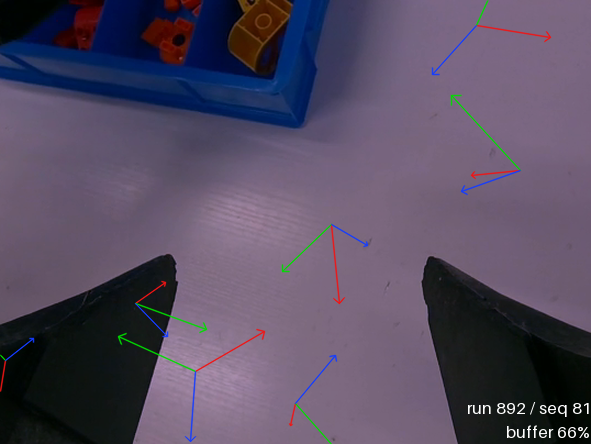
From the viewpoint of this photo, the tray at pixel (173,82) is 0.33 metres away.
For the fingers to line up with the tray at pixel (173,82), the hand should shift 0.10 metres left.
